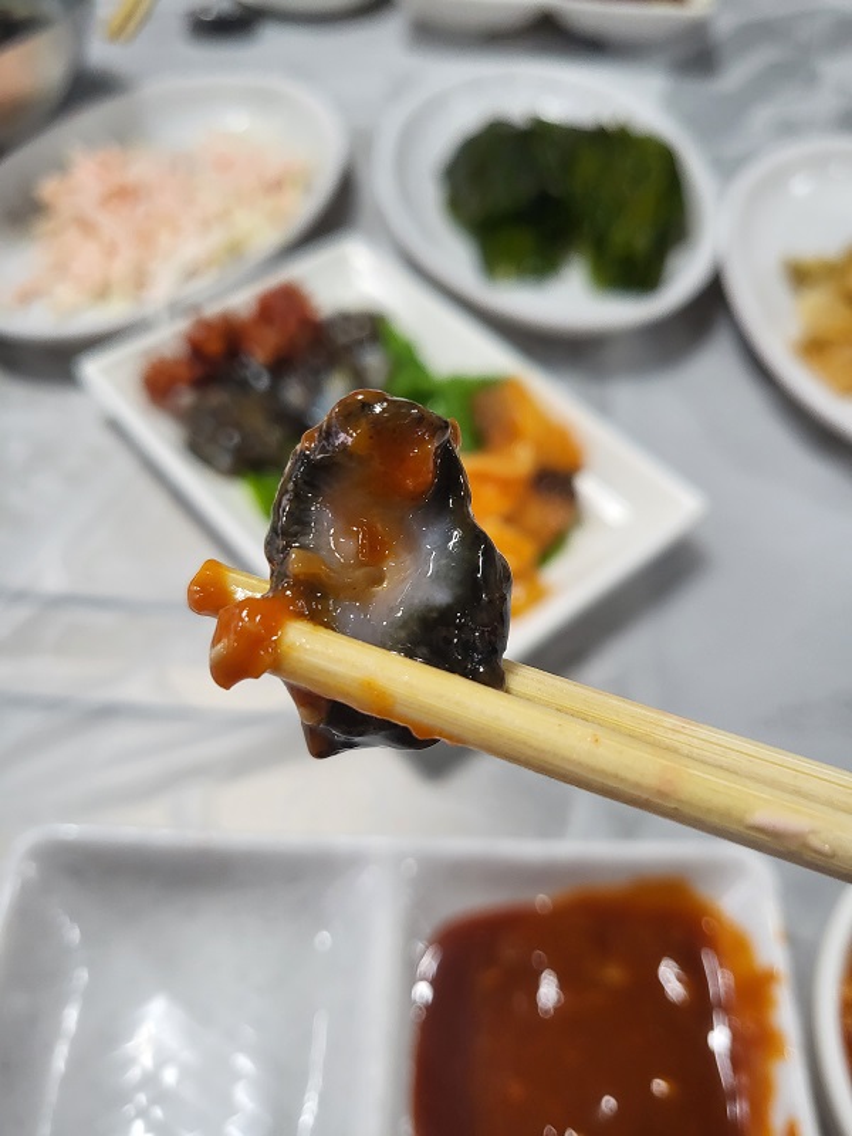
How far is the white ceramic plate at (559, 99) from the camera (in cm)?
32.3
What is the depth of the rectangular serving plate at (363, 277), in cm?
25.0
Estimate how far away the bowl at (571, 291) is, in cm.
32.3
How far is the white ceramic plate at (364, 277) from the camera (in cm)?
25.0
